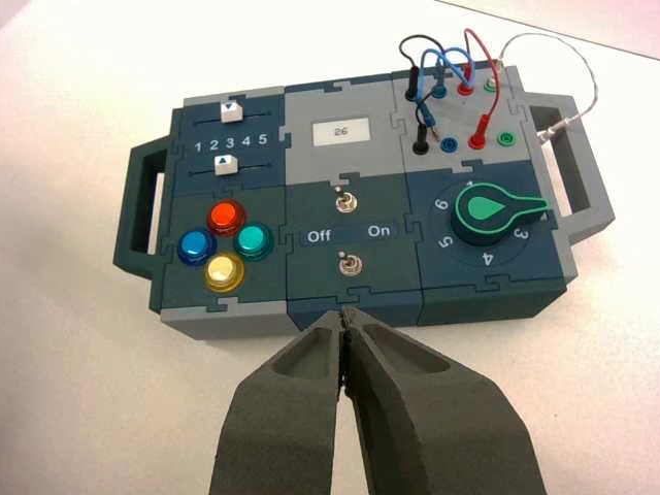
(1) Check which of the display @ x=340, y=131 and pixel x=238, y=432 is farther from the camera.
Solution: the display @ x=340, y=131
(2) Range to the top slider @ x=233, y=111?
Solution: ~39.3 centimeters
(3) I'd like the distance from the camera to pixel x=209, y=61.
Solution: ~55.3 centimeters
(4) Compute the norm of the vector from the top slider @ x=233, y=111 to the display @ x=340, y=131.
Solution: ~9.9 centimeters
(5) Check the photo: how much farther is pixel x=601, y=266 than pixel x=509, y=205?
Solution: ~8.4 centimeters
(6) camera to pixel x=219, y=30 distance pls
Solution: ~57.3 centimeters
